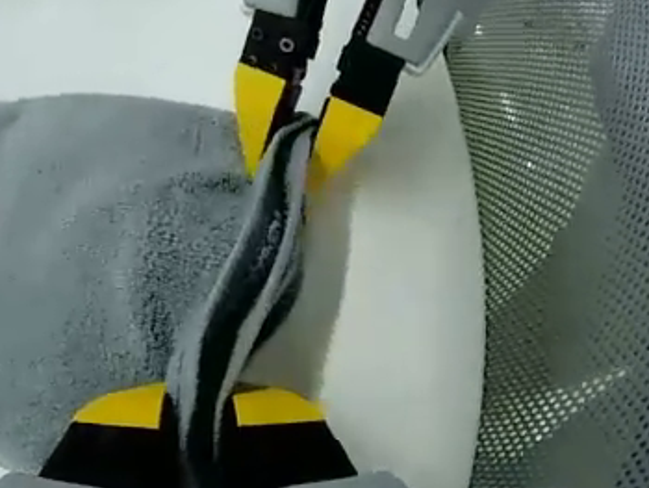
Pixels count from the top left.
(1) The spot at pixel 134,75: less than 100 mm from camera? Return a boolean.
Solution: False
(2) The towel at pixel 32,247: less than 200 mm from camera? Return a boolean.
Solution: True
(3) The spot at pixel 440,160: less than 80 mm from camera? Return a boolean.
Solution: False
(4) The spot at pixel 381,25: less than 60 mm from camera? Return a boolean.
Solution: False
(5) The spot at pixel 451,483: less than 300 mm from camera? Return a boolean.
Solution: True
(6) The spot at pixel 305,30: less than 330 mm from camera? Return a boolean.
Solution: True
